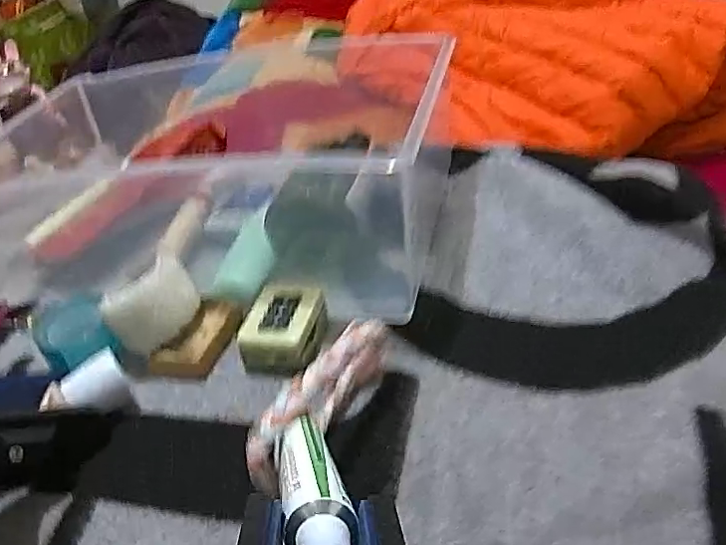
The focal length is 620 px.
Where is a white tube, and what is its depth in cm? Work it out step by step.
Position in the image: (310, 491)
Edge pixels: (282, 506), (348, 497)
Span in the image = √((348 − 282)² + (506 − 497)²) = 67 px
Real span ≈ 1.3 cm
Distance = focal length × real span ÷ span in the image = 620 × 1.3 ÷ 67 = 12.0 cm
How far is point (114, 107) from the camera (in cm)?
37.9
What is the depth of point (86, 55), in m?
1.04
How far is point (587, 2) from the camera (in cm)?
54.9
